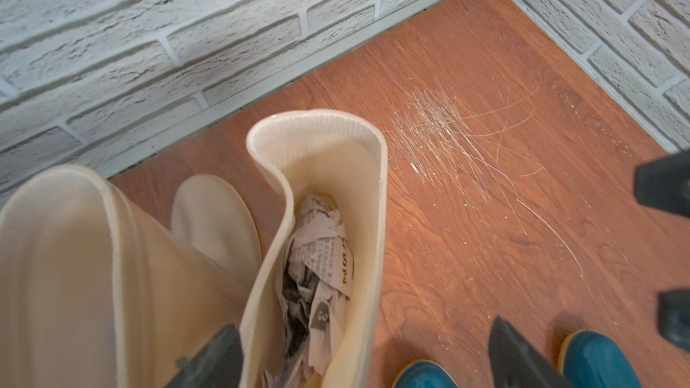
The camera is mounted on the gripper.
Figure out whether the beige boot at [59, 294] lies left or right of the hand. Left
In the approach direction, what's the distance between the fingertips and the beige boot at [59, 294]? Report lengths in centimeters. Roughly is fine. Around 3 centimeters
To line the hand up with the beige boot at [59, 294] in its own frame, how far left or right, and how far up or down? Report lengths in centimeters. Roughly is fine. Left 13 centimeters / down 2 centimeters
